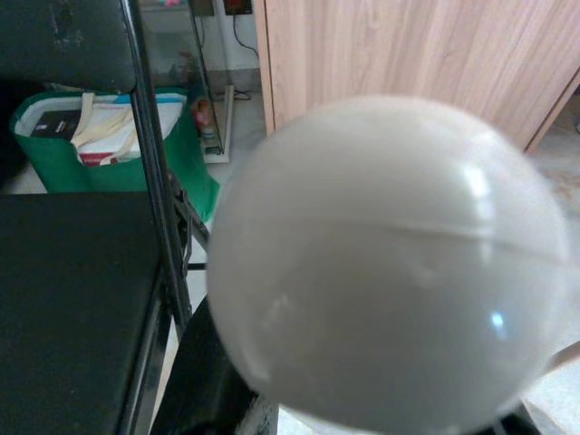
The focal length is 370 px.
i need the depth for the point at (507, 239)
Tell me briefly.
Roughly 6.6 centimeters.
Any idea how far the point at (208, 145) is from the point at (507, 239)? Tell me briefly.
Somewhere around 105.4 centimeters.
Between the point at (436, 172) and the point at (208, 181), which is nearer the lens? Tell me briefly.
Pretty sure it's the point at (436, 172).
